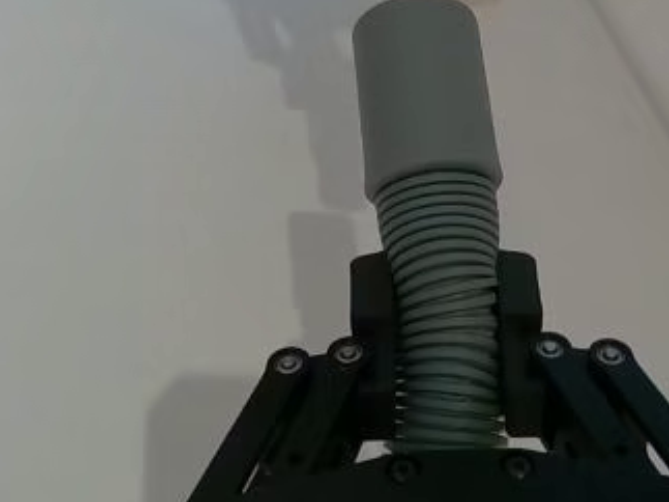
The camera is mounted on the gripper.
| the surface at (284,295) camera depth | 12 inches. |
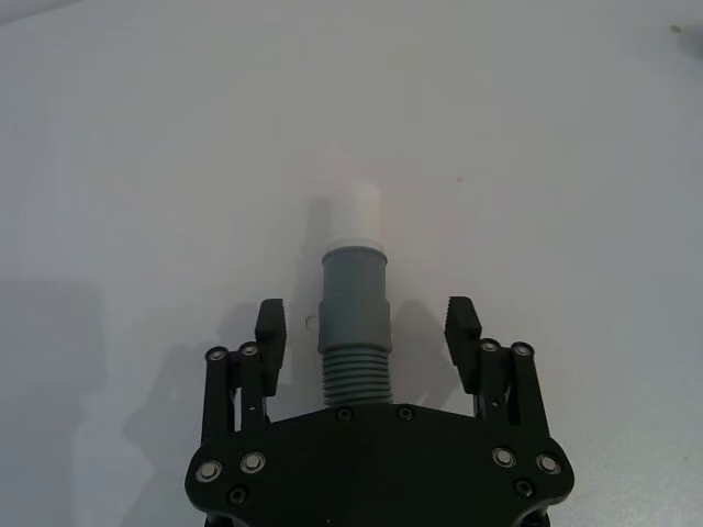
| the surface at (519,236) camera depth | 8 inches. |
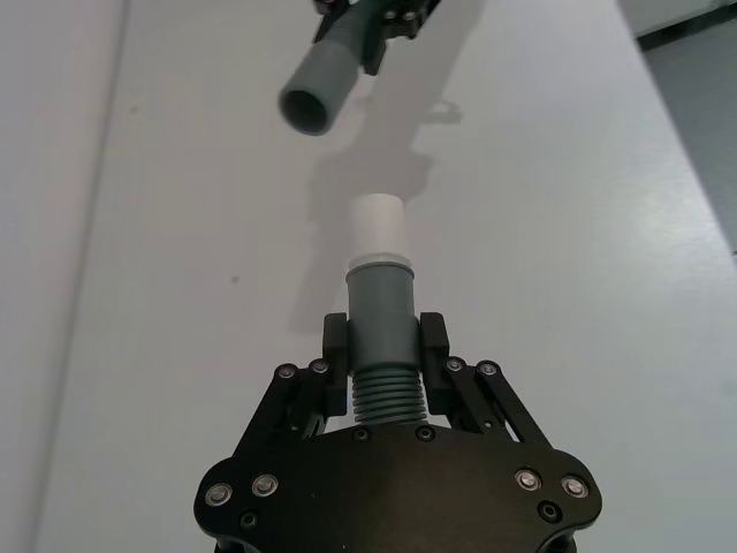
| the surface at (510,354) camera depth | 10 inches. |
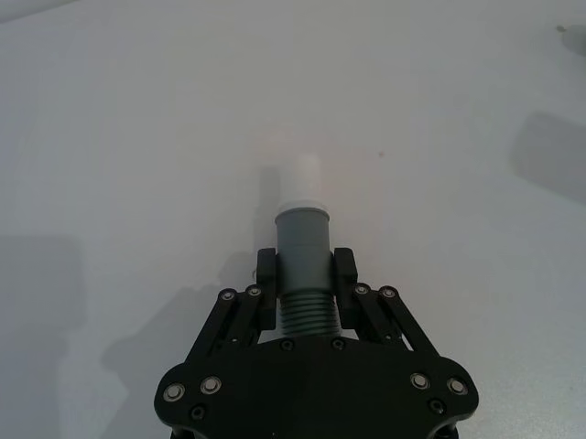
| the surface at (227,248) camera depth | 7 inches. |
